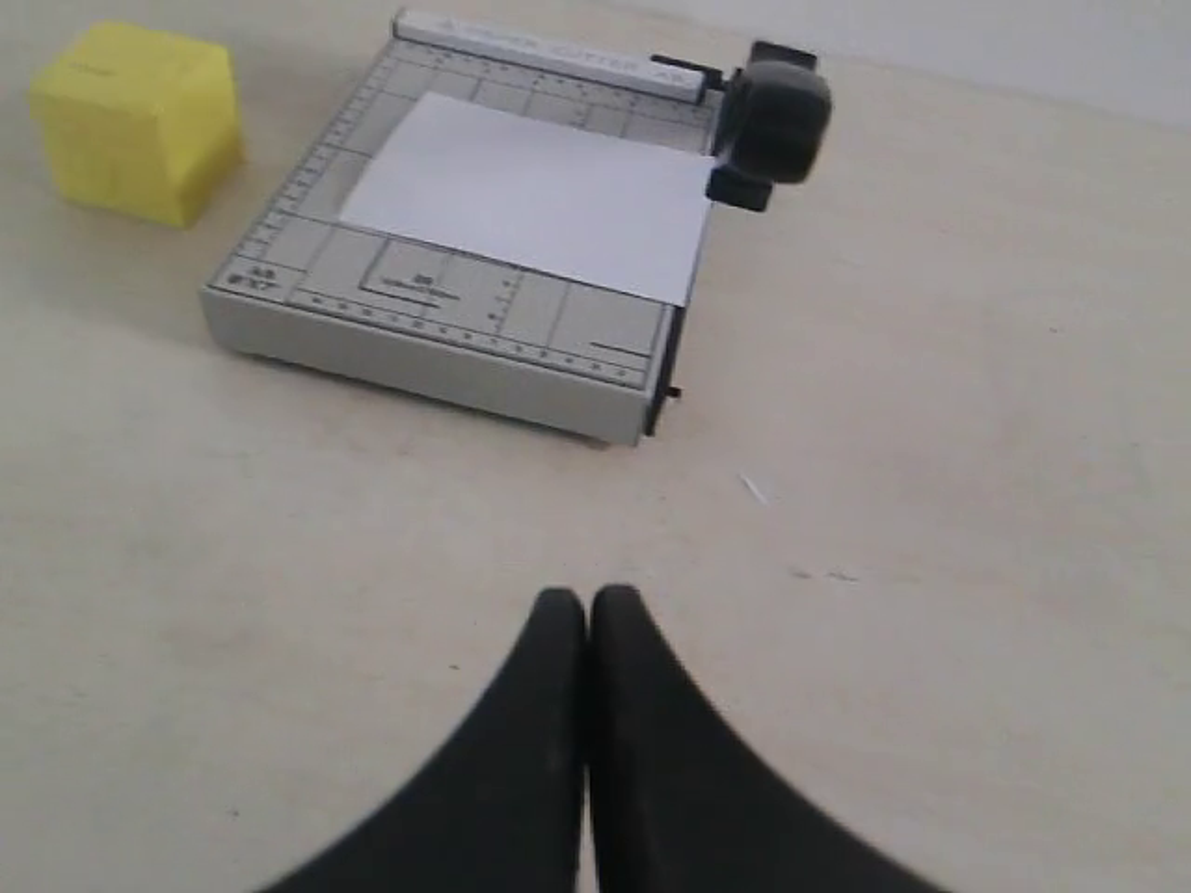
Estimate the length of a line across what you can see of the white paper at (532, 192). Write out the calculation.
True size ≈ 15.1 cm
Edges: (375, 155), (701, 232)
Size in pixels = √((701 - 375)² + (232 - 155)²) = 335 px
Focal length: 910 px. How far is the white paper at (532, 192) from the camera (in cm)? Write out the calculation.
Depth = focal length × true size / size in pixels = 910 × 15.1 / 335 = 41.0 cm
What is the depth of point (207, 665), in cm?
29.4
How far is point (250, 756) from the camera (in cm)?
27.8
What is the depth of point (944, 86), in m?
0.592
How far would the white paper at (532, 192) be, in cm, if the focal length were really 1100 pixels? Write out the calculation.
Depth = focal length × true size / size in pixels = 1100 × 15.1 / 335 = 49.6 cm
